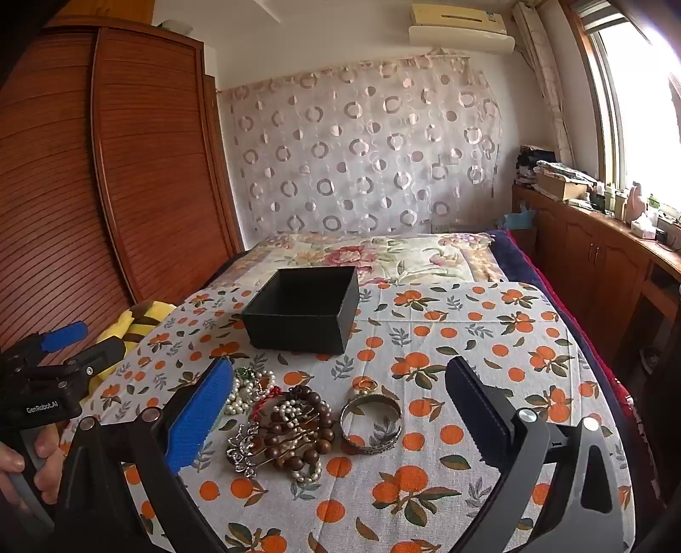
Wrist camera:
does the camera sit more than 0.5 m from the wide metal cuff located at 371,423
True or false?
False.
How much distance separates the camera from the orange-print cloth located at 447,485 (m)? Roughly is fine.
0.15 m.
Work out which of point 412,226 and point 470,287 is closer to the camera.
Point 470,287.
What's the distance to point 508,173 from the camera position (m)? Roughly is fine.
1.70 m.
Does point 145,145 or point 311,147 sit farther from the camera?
Point 311,147.
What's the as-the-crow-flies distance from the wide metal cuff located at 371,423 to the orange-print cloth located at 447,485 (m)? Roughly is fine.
0.09 m.
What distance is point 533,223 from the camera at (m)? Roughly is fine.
1.45 m.
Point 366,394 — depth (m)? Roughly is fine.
0.24 m.
